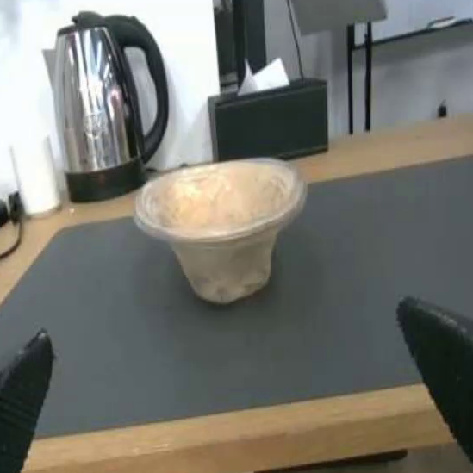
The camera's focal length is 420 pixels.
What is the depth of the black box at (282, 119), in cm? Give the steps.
Actual size ≈ 20.9 cm
Endpoints: (210, 127), (327, 115)
Apparent size = √((327 - 210)² + (127 - 115)²) = 118 px
Depth = focal length · actual size / apparent size = 420 · 20.9 / 118 = 74.4 cm
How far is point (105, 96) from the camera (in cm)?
70.0
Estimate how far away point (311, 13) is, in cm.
195.8
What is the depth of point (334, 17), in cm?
187.6
